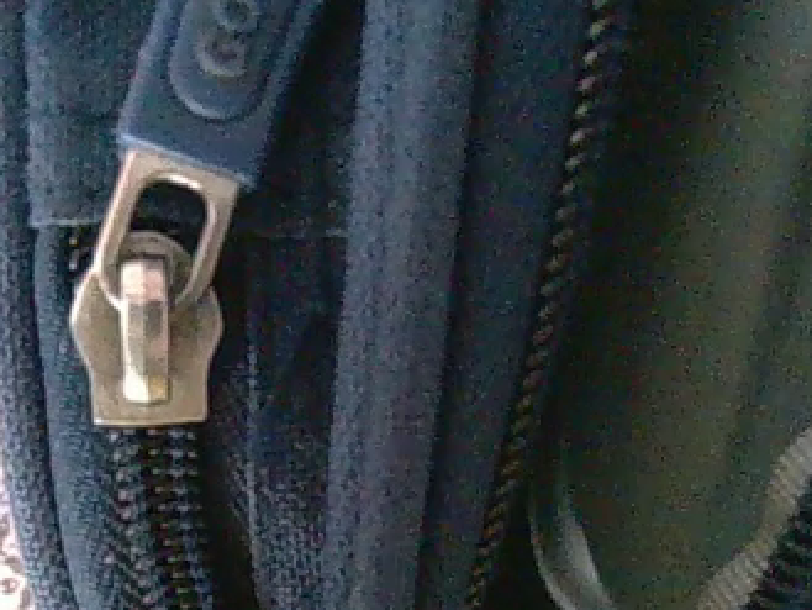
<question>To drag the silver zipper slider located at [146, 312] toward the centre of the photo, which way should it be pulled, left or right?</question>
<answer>right</answer>
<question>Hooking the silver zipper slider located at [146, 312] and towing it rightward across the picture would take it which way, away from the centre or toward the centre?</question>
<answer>toward the centre</answer>
